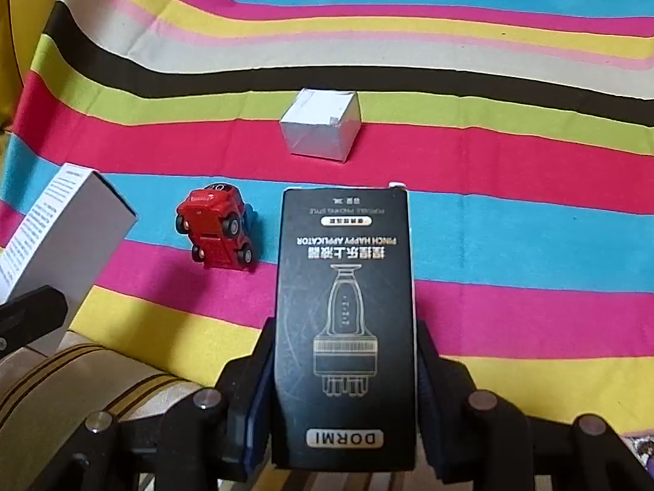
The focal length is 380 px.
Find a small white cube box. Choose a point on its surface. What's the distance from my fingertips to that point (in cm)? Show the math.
Where the fingertips would meet: at (349, 333), depth ~ 12.9 cm
Small white cube box: at (321, 125), depth ~ 24.3 cm
Ahead = object depth - fingertip depth = 24.3 - 12.9 = 11.4 cm
Right of the fingertips ~ -1.8 cm
Down from the fingertips ~ -10.6 cm
Straight-line distance = sqrt(ahead**2 + right**2 + down**2) = sqrt(11.4**2 + (-1.8)**2 + (-10.6)**2) = 15.7 cm
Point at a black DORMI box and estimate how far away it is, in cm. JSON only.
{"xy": [346, 314], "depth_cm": 9.7}
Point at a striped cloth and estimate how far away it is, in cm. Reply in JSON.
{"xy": [525, 228], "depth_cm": 21.9}
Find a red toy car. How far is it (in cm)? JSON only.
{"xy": [217, 232], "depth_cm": 20.0}
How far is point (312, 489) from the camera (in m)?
0.117
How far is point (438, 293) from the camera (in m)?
0.203
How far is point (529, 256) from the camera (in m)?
0.209
